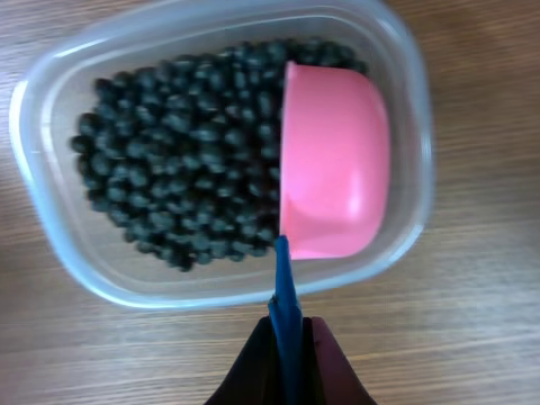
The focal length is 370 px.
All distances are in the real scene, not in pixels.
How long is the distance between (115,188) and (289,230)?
3.21 inches

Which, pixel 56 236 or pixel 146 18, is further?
pixel 56 236

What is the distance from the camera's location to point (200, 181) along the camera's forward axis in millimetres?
159

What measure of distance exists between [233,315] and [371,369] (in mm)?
105

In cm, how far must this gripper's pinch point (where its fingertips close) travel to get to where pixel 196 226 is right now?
8.3

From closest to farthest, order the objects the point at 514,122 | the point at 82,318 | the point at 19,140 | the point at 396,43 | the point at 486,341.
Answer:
the point at 396,43 < the point at 19,140 < the point at 514,122 < the point at 486,341 < the point at 82,318

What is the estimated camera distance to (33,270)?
252 millimetres

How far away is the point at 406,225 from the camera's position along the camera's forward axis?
14.3 cm

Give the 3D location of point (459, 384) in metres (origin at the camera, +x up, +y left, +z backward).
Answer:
(-0.130, -0.135, -0.250)

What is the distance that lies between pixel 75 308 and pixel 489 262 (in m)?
0.277

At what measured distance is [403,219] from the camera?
0.475 feet

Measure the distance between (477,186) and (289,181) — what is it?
0.142 meters

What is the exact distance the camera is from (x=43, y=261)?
0.249 metres

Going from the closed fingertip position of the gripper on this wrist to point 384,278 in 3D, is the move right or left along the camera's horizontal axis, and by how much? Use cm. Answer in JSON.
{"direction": "right", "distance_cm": 6.8}

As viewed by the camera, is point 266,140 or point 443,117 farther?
point 443,117

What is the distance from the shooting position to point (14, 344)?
0.272 m

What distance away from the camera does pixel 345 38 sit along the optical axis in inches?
5.59

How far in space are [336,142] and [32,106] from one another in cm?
11.7

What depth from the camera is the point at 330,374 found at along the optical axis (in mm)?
64

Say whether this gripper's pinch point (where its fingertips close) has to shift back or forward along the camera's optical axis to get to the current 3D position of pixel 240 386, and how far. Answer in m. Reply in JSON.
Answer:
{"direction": "back", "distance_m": 0.034}

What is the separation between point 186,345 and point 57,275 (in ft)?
0.322

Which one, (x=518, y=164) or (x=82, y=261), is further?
(x=518, y=164)

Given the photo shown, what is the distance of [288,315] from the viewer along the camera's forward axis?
0.084 m

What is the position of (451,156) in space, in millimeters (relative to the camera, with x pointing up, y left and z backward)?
(26, -105, -204)

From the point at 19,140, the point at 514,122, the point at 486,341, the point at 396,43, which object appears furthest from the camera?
the point at 486,341

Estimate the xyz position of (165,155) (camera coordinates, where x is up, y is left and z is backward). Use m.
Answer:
(0.020, 0.044, -0.158)

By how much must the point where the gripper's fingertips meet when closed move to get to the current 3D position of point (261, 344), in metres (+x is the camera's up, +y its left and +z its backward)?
(0.005, 0.008, 0.019)
